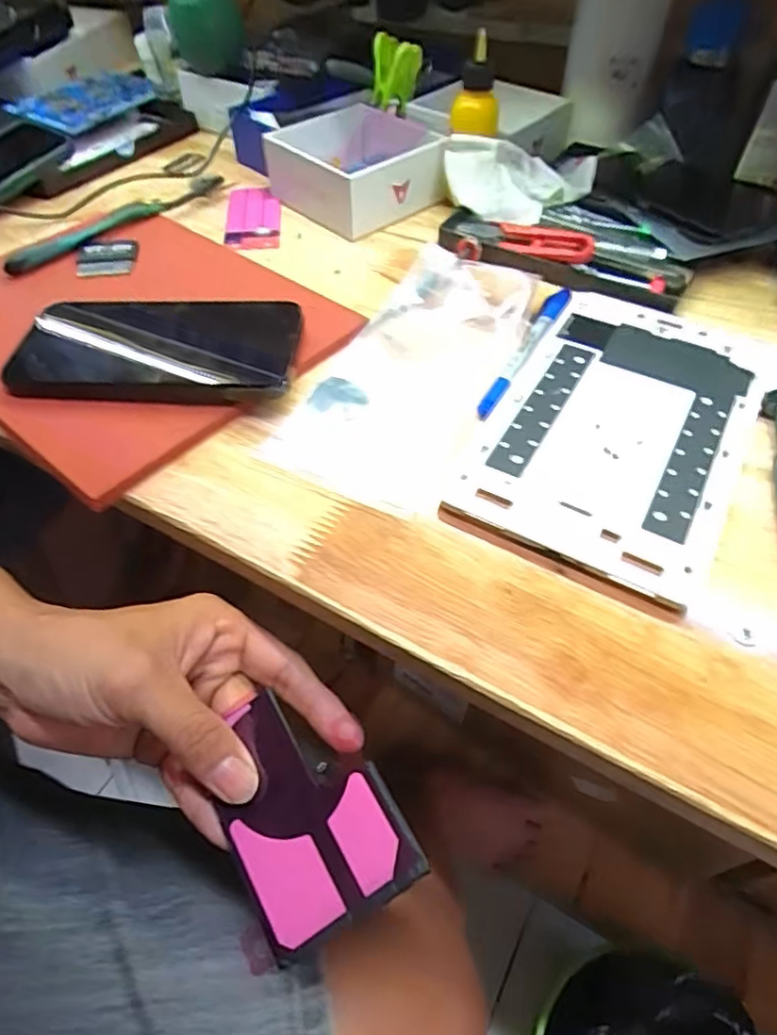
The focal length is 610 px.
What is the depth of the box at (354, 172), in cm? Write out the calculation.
Endpoints: (266, 171), (443, 171)
Actual size ≈ 14.0 cm
Apparent size = 443 − 266 = 177 px
Distance = focal length × actual size / apparent size = 610 × 14.0 / 177 = 48.2 cm
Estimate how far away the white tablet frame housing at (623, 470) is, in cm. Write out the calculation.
Endpoints: (482, 422), (722, 527)
Actual size ≈ 13.9 cm
Apparent size = √((722 − 482)² + (527 − 422)²) = 262 px
Distance = focal length × actual size / apparent size = 610 × 13.9 / 262 = 32.4 cm
